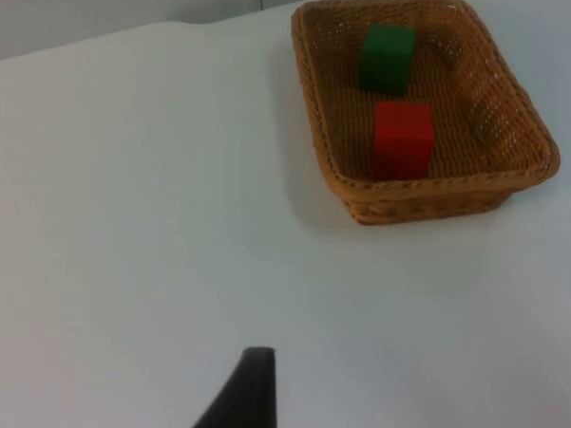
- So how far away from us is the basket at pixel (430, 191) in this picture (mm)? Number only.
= 452
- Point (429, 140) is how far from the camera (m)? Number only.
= 0.492
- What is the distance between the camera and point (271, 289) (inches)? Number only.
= 18.4
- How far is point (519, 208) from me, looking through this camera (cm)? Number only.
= 52.4
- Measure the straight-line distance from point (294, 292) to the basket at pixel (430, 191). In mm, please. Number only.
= 134
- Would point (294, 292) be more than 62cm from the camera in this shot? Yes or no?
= no
